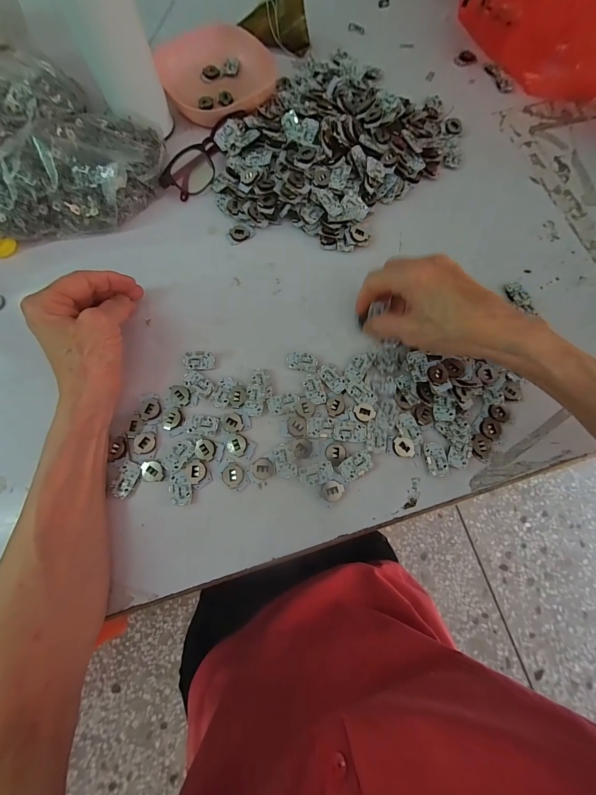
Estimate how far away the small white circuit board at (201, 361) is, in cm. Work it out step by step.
Edge pixels: (183, 361), (215, 361)
True size: about 3.1 cm
Size in the image = 215 - 183 = 32 px
Focal length: about 300 px
Distance = focal length * true size / size in the image = 300 * 3.1 / 32 = 29.1 cm
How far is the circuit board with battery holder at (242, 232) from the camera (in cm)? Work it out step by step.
Edge pixels: (227, 234), (254, 234)
True size: about 3.0 cm
Size in the image = 254 - 227 = 27 px
Distance = focal length * true size / size in the image = 300 * 3.0 / 27 = 33.3 cm
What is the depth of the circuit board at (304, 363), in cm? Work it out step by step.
Edge pixels: (286, 359), (318, 364)
True size: about 3.0 cm
Size in the image = sqrt((318 - 286)^2 + (364 - 359)^2) = 32 px
Distance = focal length * true size / size in the image = 300 * 3.0 / 32 = 28.1 cm
